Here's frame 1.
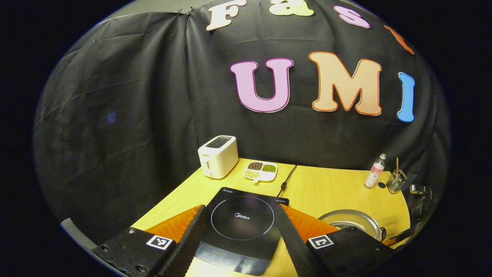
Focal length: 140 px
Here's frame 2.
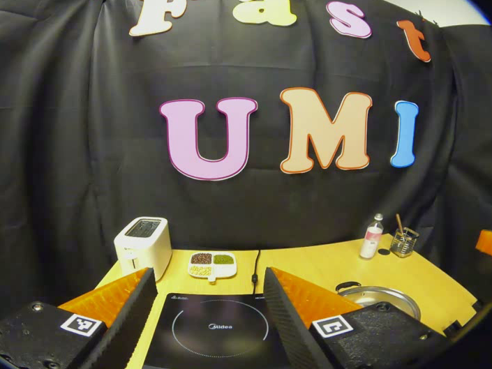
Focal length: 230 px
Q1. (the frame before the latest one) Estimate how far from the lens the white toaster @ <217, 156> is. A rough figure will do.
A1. 60 cm

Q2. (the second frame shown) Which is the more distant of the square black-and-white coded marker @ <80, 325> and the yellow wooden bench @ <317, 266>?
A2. the yellow wooden bench

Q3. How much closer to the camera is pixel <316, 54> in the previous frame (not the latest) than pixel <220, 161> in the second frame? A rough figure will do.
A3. 25 cm

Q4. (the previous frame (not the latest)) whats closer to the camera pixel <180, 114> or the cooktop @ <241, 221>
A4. the cooktop @ <241, 221>

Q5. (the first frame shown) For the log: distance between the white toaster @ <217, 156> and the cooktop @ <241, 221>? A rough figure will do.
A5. 33 cm

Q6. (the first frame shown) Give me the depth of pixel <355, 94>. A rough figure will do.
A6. 46 cm

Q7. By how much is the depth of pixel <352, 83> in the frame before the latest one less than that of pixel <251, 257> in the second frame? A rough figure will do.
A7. 32 cm

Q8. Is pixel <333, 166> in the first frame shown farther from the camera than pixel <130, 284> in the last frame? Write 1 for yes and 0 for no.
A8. 1

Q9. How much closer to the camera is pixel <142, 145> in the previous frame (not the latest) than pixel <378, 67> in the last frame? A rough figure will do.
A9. 10 cm

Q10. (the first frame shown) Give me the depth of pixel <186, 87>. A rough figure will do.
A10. 75 cm

